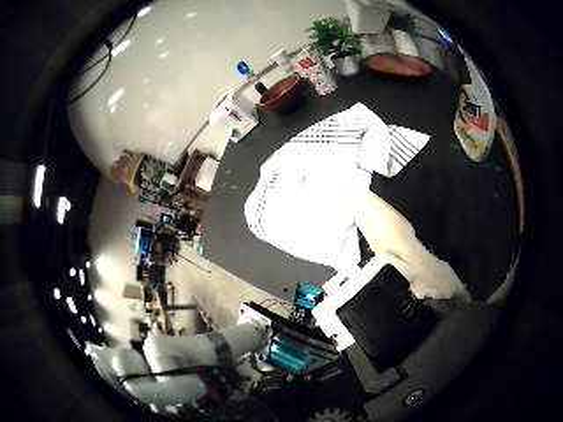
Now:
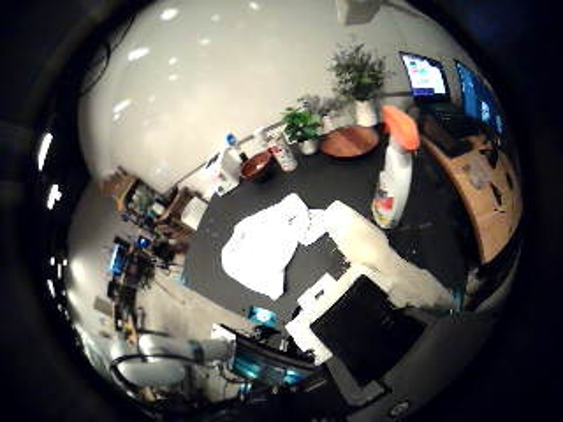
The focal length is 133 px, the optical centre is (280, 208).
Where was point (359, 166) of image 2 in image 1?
[418, 87]
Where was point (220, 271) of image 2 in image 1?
[246, 233]
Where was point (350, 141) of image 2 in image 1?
[400, 63]
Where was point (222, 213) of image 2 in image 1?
[241, 159]
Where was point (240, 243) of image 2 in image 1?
[269, 191]
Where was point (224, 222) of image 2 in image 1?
[245, 168]
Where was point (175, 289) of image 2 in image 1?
[199, 260]
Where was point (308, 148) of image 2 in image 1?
[349, 68]
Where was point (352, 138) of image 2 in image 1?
[401, 61]
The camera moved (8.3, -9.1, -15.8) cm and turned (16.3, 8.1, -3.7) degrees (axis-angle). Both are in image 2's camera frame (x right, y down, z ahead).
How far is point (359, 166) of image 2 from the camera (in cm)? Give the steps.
In image 1: (418, 87)
Lens distortion: too large to triangulate
Estimated depth ≈ 44.8 cm
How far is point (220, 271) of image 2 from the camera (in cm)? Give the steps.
In image 1: (246, 233)
Lens distortion: too large to triangulate
Estimated depth ≈ 47.5 cm
